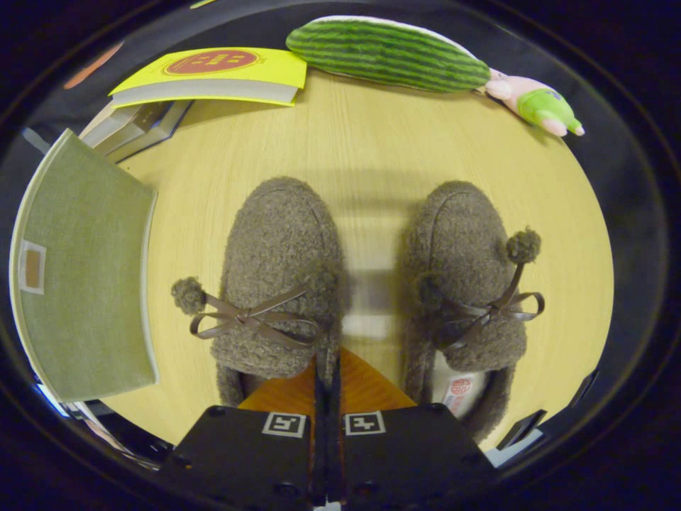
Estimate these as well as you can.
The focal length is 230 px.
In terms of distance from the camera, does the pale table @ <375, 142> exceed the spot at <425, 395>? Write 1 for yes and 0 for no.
1
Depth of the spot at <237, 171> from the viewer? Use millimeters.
201 millimeters.
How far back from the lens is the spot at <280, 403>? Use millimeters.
76 millimeters.
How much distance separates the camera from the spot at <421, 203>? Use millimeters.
187 millimeters.
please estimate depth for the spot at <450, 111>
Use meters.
0.215 meters.
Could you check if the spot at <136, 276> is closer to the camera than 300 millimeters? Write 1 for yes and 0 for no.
1
